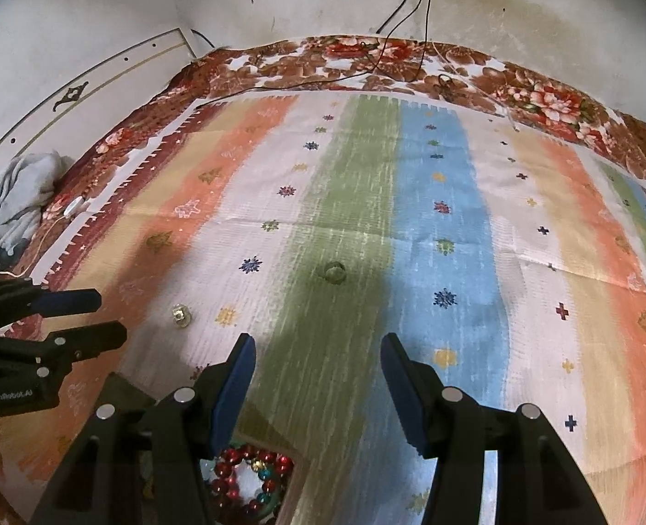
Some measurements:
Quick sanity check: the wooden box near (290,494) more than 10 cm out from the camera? yes
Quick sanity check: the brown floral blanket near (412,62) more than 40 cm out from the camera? yes
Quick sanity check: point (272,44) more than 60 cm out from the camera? yes
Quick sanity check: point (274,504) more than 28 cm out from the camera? no
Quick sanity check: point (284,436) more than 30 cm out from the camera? no
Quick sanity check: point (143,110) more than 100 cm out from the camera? no
